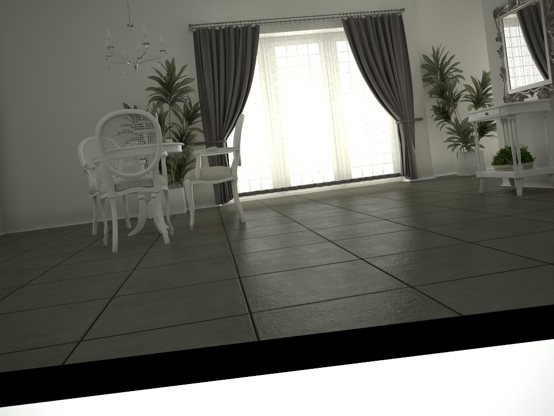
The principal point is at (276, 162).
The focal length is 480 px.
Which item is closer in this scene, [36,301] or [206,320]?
[206,320]

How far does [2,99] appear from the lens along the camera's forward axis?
263 inches

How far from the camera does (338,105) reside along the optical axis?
733 centimetres

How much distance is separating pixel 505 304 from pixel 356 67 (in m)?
6.23

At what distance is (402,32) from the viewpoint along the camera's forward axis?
24.2ft

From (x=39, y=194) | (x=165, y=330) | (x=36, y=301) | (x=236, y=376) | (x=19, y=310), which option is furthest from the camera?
(x=39, y=194)

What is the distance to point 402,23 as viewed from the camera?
24.1 ft

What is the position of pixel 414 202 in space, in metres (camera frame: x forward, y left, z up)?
(4.57, -1.32, -0.38)

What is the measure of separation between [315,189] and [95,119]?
3.45 m

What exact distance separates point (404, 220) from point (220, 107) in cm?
396

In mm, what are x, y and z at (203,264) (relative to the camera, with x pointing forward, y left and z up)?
(2740, 421, -580)

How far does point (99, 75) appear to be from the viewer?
688cm

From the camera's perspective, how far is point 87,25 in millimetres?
6869

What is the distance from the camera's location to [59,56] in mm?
6807

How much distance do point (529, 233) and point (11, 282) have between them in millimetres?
2971

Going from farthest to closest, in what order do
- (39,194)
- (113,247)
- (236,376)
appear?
(39,194) > (113,247) > (236,376)

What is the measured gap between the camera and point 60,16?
268 inches

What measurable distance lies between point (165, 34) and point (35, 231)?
328 cm

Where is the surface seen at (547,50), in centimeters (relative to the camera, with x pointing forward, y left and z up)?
(418, -237, 99)

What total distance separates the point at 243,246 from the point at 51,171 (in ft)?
15.3

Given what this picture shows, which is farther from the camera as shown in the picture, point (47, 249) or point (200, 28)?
point (200, 28)

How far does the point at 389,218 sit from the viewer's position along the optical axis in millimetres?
3680

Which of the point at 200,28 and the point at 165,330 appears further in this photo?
the point at 200,28
